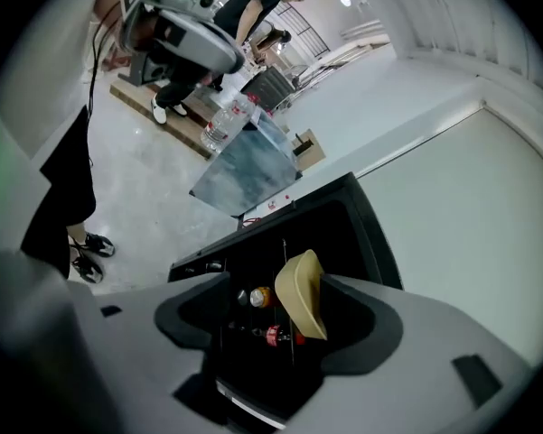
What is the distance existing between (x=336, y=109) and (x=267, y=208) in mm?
1237

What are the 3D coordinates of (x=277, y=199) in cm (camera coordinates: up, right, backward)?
(14.0, 5.1, -109.7)

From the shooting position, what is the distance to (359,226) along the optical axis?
0.15m

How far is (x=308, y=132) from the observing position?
47.83 inches

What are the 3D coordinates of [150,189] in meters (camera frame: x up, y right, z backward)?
(0.188, -0.883, -0.793)

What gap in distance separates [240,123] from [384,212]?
4.517ft

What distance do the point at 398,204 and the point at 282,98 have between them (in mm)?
1926

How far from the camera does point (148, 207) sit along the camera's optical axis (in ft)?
2.47

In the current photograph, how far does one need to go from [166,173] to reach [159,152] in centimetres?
23.9

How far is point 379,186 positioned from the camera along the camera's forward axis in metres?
0.76

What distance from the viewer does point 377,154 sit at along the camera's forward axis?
0.73 meters

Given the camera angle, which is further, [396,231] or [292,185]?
[292,185]

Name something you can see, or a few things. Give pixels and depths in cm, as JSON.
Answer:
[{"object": "fridge", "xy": [302, 293], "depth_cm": 18.3}]

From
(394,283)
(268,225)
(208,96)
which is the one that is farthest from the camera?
(208,96)

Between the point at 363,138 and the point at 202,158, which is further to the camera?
the point at 202,158

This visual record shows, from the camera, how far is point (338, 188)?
0.20 m

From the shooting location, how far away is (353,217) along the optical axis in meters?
0.16

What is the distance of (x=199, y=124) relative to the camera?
1.28m
